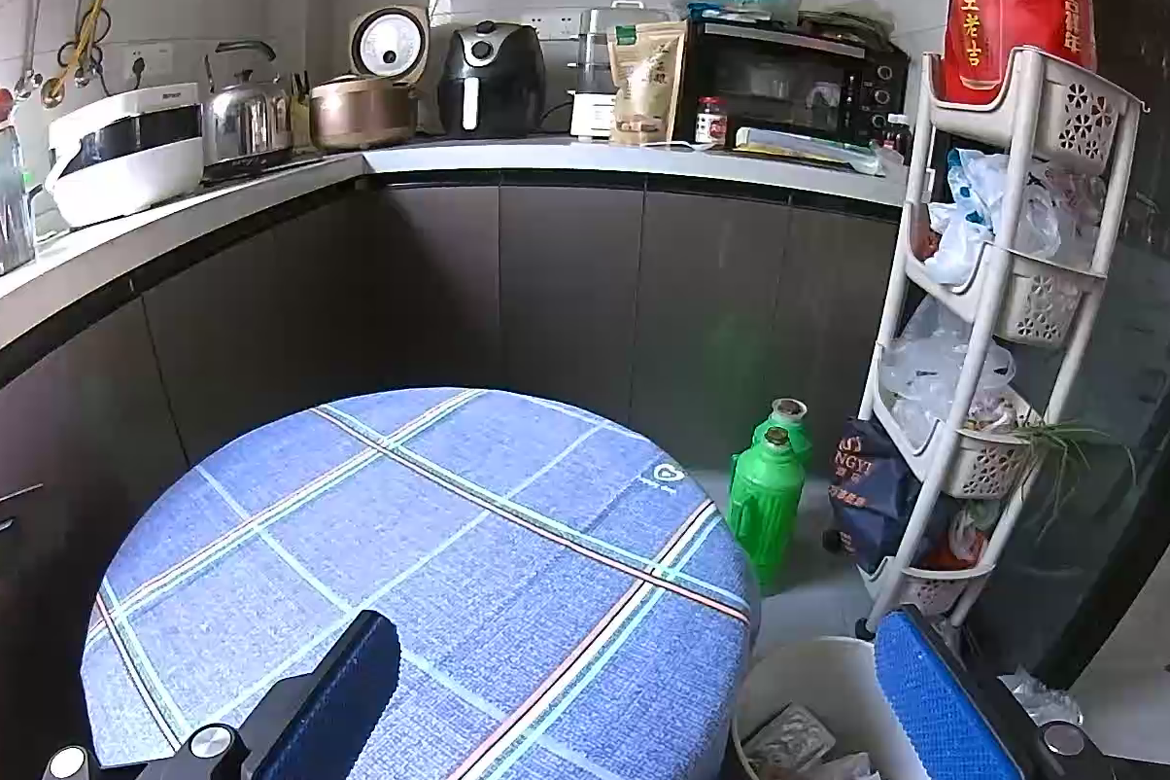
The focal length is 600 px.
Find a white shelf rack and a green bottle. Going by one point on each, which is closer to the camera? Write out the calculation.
White shelf rack: pixel (1053, 110), depth ~ 54.7 cm
Green bottle: pixel (767, 478), depth ~ 105.4 cm
Depths: 54.7 < 105.4
Closer to the camera: white shelf rack
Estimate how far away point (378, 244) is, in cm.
118.3
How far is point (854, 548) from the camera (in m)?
1.09
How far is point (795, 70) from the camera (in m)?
1.21
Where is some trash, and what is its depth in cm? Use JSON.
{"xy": [1043, 702], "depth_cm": 73.2}
